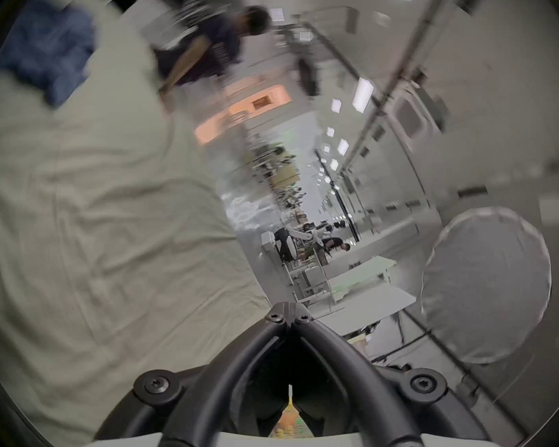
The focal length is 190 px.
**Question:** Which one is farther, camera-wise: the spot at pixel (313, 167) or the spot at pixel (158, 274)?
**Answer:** The spot at pixel (313, 167).

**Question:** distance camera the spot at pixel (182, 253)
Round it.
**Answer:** Roughly 48 centimetres.

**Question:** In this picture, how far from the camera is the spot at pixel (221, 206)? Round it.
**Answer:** Roughly 88 centimetres.

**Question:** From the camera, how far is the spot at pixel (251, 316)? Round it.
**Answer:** Roughly 78 centimetres.

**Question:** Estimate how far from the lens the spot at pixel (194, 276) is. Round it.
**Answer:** Roughly 50 centimetres.

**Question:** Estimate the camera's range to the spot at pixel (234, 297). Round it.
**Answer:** Roughly 70 centimetres.

